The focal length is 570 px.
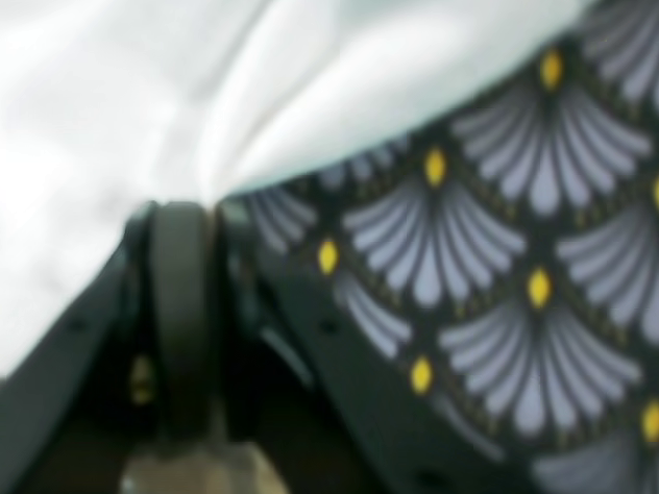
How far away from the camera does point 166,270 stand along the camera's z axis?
9.1cm

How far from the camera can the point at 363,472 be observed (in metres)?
0.062

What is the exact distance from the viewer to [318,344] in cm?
7.8

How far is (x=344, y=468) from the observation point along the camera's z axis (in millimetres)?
67

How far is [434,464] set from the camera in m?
0.062

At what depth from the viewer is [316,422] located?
0.238 feet

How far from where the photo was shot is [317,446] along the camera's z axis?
0.240 ft
